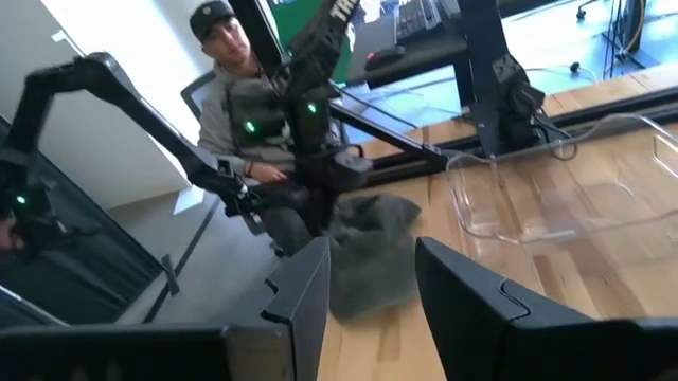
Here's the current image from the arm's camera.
[request] Compare the depth of the seated person located at x=214, y=114 and pixel x=343, y=219. Which is farther?
[reply] seated person located at x=214, y=114
[request] Compare the depth of pixel x=473, y=16 and pixel x=402, y=75. Which is farther?
[reply] pixel x=402, y=75
[request] Compare the depth of pixel x=603, y=96 and pixel x=369, y=73. Which is farther?
[reply] pixel x=369, y=73
[request] Compare the depth of pixel x=203, y=35 and pixel x=321, y=105. Which is farther?
[reply] pixel x=203, y=35
